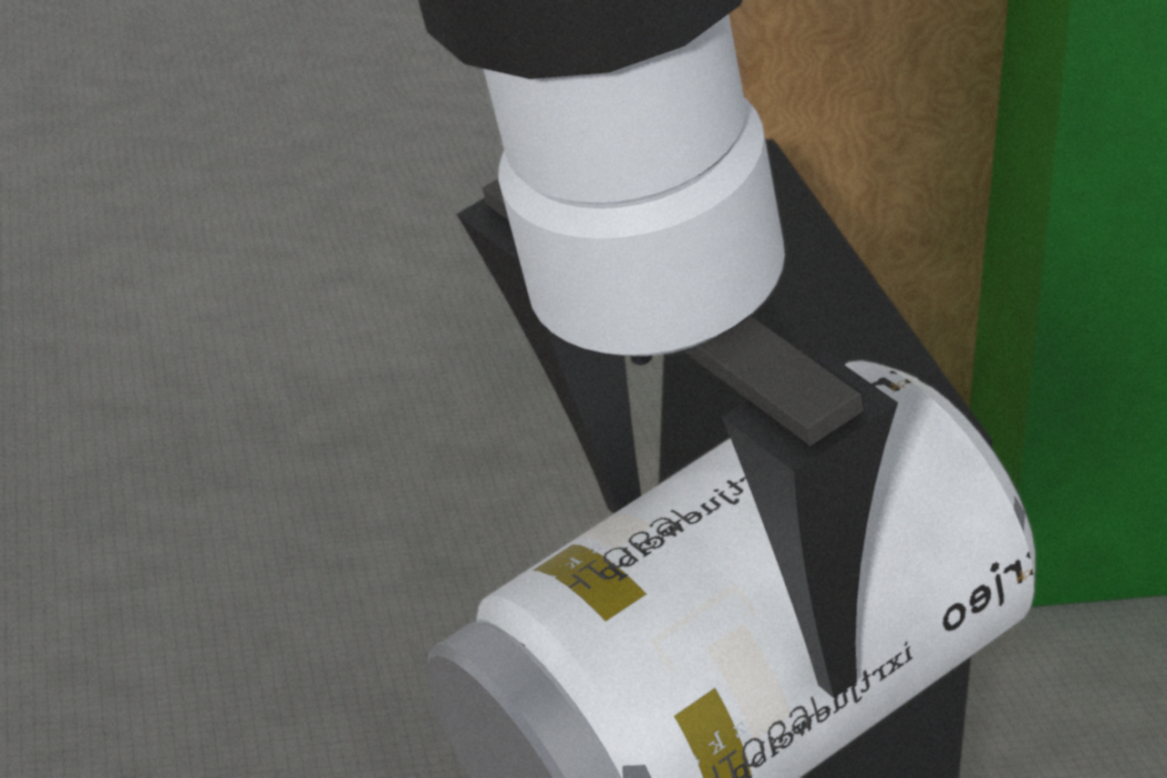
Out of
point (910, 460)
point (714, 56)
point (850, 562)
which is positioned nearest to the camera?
point (714, 56)

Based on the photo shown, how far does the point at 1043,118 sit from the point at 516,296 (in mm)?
2112

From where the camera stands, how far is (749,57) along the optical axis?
2766 millimetres

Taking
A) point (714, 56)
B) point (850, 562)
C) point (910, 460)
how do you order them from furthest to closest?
point (910, 460) > point (850, 562) > point (714, 56)

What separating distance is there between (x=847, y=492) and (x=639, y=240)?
3.02 inches

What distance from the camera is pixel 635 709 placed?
649 mm

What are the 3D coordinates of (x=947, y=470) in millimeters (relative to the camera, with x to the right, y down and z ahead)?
(92, 21, 684)

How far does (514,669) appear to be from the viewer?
2.148ft

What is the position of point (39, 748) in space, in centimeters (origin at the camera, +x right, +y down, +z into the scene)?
(-53.1, 35.1, 264.6)

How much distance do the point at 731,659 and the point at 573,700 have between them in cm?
4.0

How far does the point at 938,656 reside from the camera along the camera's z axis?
69.1cm

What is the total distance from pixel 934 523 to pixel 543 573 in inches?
3.89

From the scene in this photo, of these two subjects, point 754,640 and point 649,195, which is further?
point 754,640

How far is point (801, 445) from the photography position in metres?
0.586

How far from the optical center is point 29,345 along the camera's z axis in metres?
3.469

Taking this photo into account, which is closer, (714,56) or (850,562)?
(714,56)

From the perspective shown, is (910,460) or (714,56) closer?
(714,56)

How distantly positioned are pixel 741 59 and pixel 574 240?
223.5 cm

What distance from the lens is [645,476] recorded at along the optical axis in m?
3.186

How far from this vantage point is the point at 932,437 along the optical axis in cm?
68.7

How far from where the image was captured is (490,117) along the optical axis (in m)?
4.257

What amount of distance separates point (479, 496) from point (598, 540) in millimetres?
2455

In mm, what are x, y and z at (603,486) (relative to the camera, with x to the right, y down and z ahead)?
(5, 26, 717)
